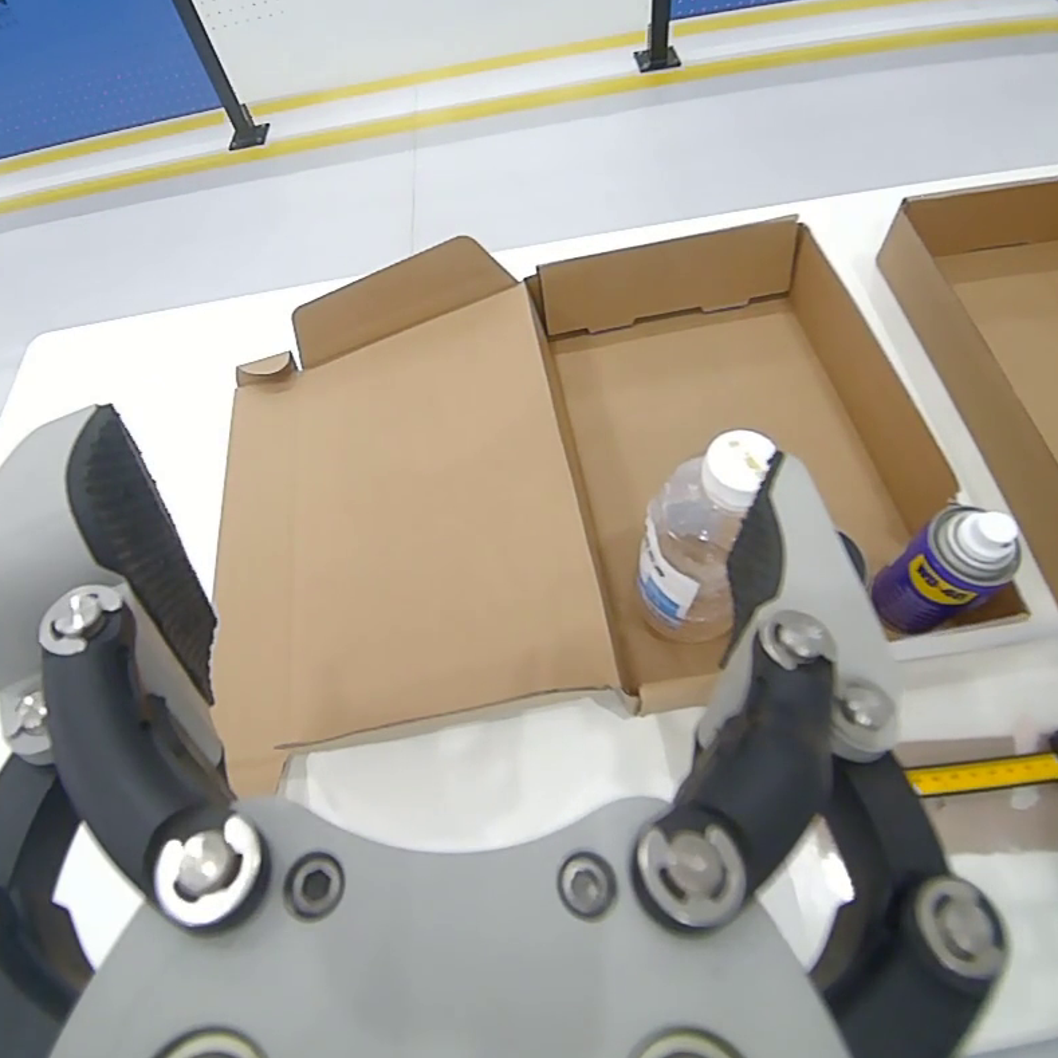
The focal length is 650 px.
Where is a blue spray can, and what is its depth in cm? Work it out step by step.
Pixel: (940, 570)
Opposite edges: (917, 535), (979, 605)
Size in the image = sqrt((979 - 917)^2 + (605 - 535)^2) = 94 px
Physical size: about 4.6 cm
Depth = focal length * physical size / size in the image = 650 * 4.6 / 94 = 31.8 cm
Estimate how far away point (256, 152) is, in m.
2.288
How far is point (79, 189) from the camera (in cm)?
232.1
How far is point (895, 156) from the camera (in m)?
1.769
